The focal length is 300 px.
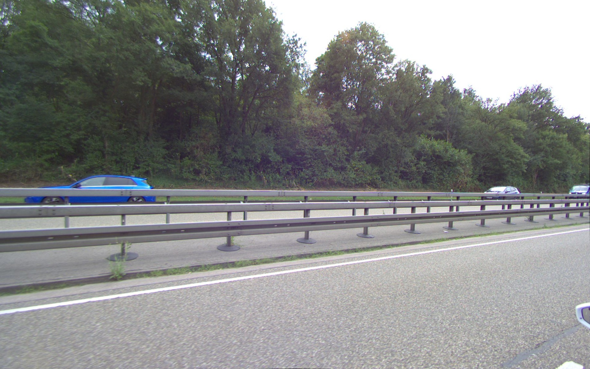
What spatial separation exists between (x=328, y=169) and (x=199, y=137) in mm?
12351

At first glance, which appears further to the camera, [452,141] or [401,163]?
[452,141]

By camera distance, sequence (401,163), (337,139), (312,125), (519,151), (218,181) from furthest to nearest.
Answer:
(519,151) → (401,163) → (337,139) → (312,125) → (218,181)

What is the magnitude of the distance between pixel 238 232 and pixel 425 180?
123 ft

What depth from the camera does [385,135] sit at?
1356 inches

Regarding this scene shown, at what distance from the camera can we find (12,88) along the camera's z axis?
19276 mm

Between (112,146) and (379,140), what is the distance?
2510 cm

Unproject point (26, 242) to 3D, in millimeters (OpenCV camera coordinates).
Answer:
(-4121, 818, 4611)

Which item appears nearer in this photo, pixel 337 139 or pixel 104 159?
pixel 104 159

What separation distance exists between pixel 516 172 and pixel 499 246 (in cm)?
5290

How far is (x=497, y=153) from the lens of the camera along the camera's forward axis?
42445 mm

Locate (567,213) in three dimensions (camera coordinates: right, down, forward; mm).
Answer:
(14849, 1405, 16640)

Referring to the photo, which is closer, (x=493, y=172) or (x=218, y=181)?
(x=218, y=181)

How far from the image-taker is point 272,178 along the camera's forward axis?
27826 millimetres

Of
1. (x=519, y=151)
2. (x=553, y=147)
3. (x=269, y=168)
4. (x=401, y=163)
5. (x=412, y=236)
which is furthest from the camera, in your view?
(x=553, y=147)

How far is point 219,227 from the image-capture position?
20.2 feet

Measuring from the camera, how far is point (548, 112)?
55221mm

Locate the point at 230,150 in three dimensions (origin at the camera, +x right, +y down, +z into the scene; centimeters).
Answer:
(-571, -296, 2565)

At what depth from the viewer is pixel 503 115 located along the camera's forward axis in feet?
136

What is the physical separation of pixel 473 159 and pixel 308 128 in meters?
30.4

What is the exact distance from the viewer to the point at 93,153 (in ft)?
65.9

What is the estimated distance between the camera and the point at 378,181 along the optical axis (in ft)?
111

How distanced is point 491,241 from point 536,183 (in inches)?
2378
